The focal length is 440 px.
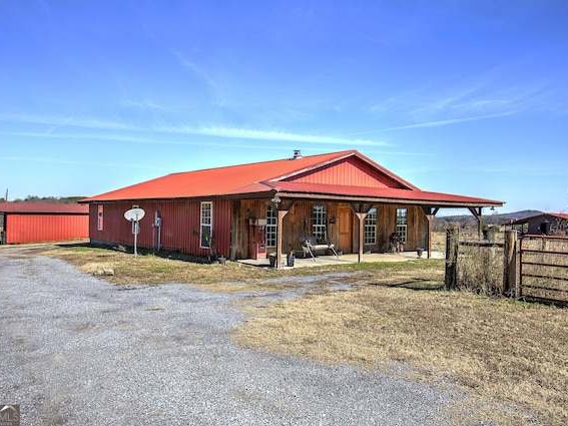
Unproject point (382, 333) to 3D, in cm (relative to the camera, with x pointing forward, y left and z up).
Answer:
(610, -135, -166)

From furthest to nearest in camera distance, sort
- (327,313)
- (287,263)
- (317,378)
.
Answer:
(287,263), (327,313), (317,378)

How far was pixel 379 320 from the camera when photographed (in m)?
6.84

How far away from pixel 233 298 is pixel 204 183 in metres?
11.7

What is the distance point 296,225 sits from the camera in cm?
1656

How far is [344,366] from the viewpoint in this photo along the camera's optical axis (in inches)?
189

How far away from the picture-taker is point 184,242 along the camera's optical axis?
57.6 ft

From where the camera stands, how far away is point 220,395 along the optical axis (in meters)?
3.99

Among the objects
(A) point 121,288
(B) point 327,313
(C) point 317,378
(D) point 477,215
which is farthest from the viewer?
(D) point 477,215

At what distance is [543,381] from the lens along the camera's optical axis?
4.40 m

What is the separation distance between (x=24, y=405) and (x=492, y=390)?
4193 mm

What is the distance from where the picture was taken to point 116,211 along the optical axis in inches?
911

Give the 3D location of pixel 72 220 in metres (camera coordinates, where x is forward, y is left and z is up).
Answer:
(29.51, 14.25, -0.47)

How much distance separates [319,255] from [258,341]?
1182cm

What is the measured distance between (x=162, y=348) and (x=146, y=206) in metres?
16.2

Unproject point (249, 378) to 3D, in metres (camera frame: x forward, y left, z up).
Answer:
(4.40, 0.34, -1.65)

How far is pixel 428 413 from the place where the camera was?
3722 mm

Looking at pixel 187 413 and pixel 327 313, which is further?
pixel 327 313

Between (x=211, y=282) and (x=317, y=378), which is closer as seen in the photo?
(x=317, y=378)

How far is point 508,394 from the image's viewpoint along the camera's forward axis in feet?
13.4

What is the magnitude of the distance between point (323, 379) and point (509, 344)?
8.99 ft

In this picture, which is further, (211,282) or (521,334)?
(211,282)

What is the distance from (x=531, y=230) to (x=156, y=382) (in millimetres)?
38328
